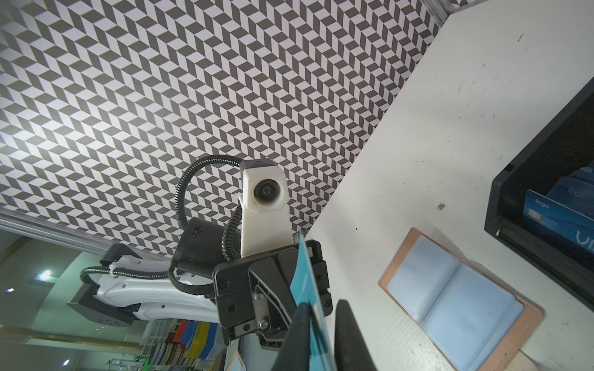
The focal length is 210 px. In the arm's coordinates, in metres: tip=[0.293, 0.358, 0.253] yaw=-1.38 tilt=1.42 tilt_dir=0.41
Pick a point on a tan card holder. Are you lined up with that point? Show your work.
Tan card holder: at (531, 317)
Spot straight below the gripper: below the picture
Gap right in the picture ≈ 0.034 m
Gap up in the picture ≈ 0.037 m
Picture right, in the arm's axes = (cos(yaw), sin(yaw)) = (cos(-1.38), sin(-1.38)) = (0.190, -0.982)
Picture up, in the arm's axes = (-sin(yaw), cos(yaw)) = (0.982, 0.190)
Move = gap right * picture right + gap up * picture up = 0.034 * (0.190, -0.982) + 0.037 * (0.982, 0.190) = (0.043, -0.026) m
Goal = tip + move = (0.293, 0.358) + (0.043, -0.026) = (0.336, 0.332) m
Distance to move = sqrt(0.043^2 + (-0.026)^2) = 0.050 m
Lined up (within 0.02 m)? 0.050 >= 0.02, so no
